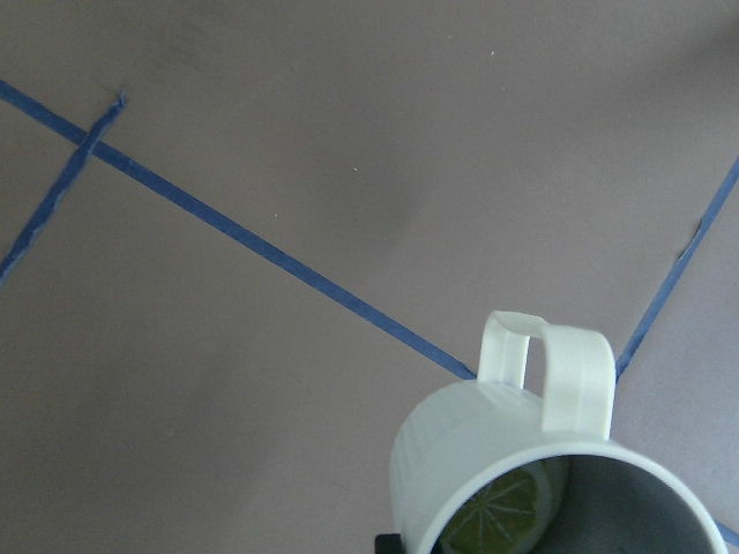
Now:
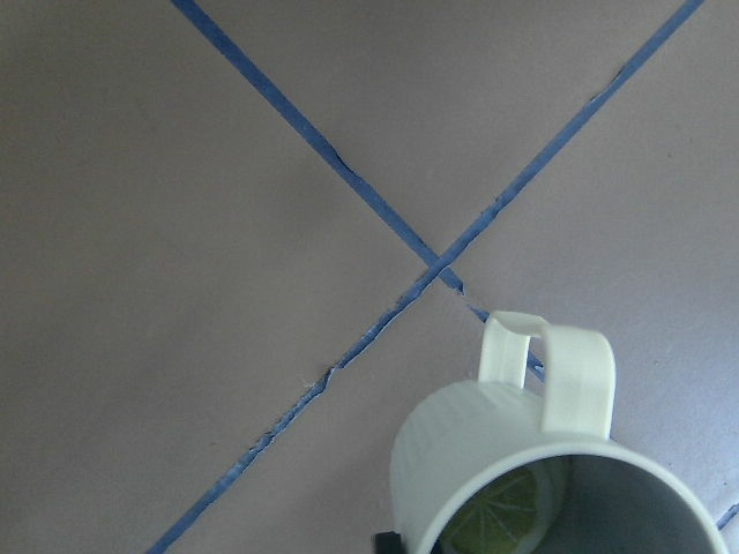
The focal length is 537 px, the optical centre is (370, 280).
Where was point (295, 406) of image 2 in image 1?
out of view
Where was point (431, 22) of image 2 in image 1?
[526, 236]
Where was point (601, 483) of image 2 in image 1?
moved
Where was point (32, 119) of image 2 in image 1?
[209, 413]
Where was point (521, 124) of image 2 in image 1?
[623, 297]
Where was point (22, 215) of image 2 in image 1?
[212, 497]
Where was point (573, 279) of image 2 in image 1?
[704, 420]
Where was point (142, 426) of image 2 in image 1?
out of view
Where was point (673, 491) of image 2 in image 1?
moved
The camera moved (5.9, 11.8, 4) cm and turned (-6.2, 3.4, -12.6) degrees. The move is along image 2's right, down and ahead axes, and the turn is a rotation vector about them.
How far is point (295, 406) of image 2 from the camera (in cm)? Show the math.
Match in image 1: out of view, so can't triangulate
Estimated depth: about 39.2 cm
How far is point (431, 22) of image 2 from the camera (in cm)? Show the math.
Match in image 1: (526, 236)
Lens distortion: small
Without the rotation = (526, 236) rotated by (6.2, -3.4, 12.6) degrees = (506, 210)
Shift in y = 210 - 22 = 188 px
Pixels from centre = 210 - 280 = -70 px
Depth = (focal length * move down - pixels from centre * move ahead) / shift = (537 * 11.8 - (-70) * 4) / 188 = (6336.6 - (-280)) / 188 = 6616.6 / 188 = 35.2 cm
